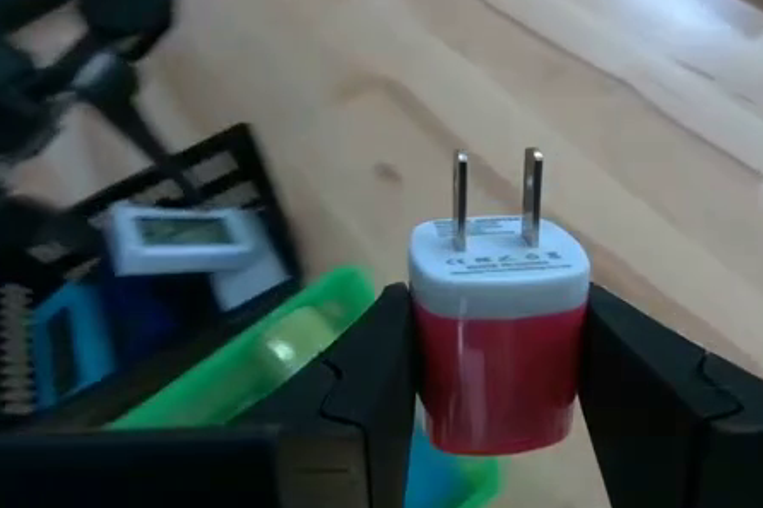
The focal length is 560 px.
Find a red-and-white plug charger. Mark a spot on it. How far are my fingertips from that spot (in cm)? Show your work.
Where the fingertips would meet: at (508, 316), depth ≈ 10.9 cm
Red-and-white plug charger: at (500, 265), depth ≈ 9.0 cm
Ahead = object depth − fingertip depth = 9.0 − 10.9 = -1.9 cm
Right of the fingertips ≈ -0.3 cm
Down from the fingertips ≈ -1.1 cm
Distance = √(ahead² + right² + down²) = √((-1.9)² + (-0.3)² + (-1.1)²) = 2.2 cm
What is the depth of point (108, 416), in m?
0.260
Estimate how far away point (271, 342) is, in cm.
23.0
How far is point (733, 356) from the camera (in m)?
0.254
